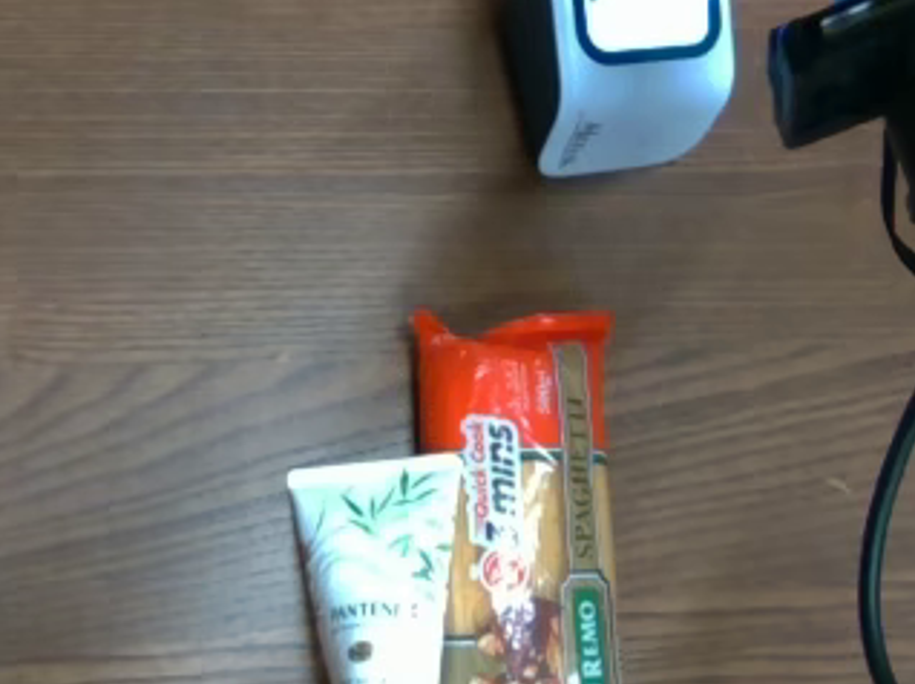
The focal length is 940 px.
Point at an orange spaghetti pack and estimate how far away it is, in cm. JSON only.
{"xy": [510, 383], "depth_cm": 40.1}
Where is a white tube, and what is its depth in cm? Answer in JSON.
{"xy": [375, 510], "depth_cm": 38.7}
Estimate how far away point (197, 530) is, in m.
0.401
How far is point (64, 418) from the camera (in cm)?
40.0
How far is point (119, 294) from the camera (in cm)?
41.5
